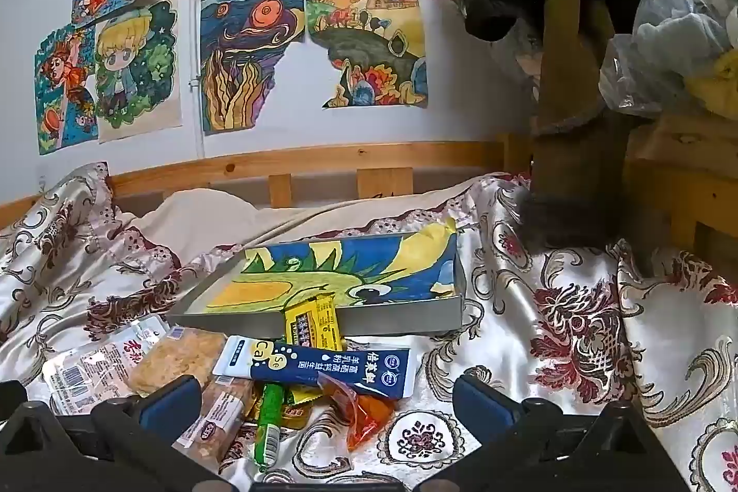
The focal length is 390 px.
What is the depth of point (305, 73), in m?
0.784
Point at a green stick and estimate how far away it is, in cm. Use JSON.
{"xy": [269, 420], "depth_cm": 29.5}
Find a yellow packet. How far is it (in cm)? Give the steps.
Pixel: (315, 324)
Opposite edges: (285, 330), (337, 321)
Size in pixels = √((337 − 285)² + (330 − 321)²) = 53 px
Actual size ≈ 5.2 cm
Depth = focal length × actual size / size in pixels = 390 × 5.2 / 53 = 38.3 cm
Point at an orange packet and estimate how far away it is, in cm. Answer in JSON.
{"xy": [367, 415], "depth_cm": 28.4}
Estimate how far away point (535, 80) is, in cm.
51.0
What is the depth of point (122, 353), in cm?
37.0
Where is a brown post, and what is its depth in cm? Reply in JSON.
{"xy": [577, 82], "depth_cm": 34.0}
